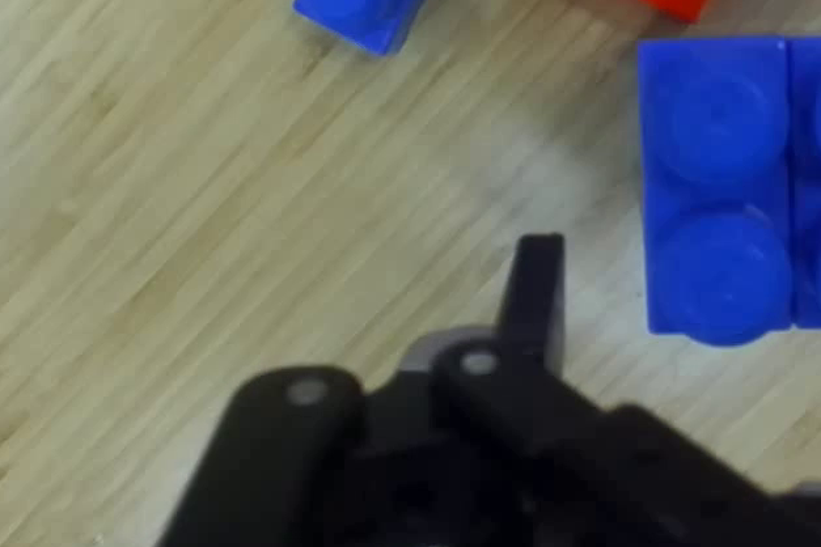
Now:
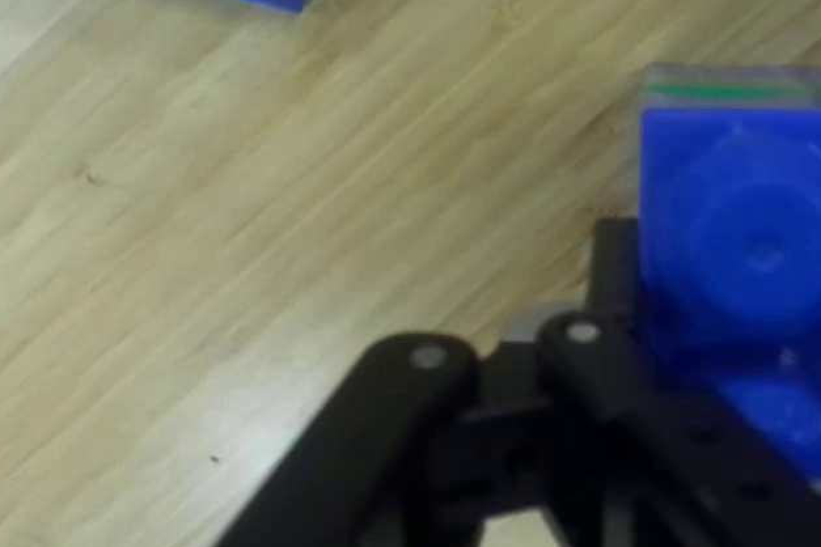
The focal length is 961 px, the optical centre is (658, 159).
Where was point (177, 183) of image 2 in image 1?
out of view
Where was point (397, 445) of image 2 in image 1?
on the gripper
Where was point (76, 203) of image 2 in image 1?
out of view
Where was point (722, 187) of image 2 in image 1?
moved
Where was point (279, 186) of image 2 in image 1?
out of view
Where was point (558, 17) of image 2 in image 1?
out of view
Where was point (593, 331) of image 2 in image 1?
on the gripper
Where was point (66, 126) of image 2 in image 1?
out of view
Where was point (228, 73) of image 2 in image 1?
out of view
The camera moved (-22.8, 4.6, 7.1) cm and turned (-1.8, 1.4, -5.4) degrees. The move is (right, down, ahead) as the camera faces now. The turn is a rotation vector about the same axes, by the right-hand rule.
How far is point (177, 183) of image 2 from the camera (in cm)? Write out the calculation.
Same point in image 1: out of view, so can't triangulate
Depth by eye: about 24.9 cm
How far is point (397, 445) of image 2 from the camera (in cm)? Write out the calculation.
Same point in image 1: it moves with the camera, so can't triangulate
Depth by eye: about 9.8 cm
